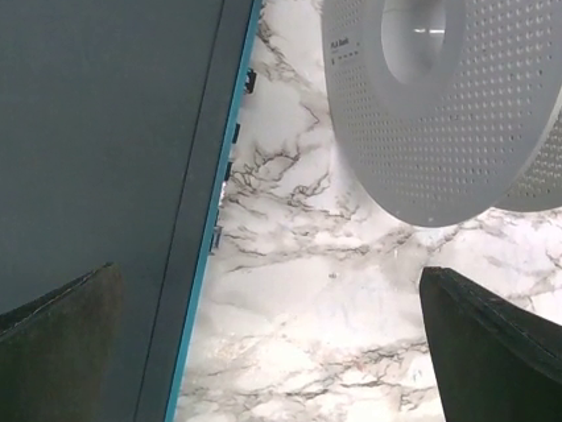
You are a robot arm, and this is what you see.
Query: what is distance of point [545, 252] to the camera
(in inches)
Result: I'd estimate 16.3 inches.
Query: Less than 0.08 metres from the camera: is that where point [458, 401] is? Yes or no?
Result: no
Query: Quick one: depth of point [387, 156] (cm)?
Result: I'd say 27.3 centimetres.
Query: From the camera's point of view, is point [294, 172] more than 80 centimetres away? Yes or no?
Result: no
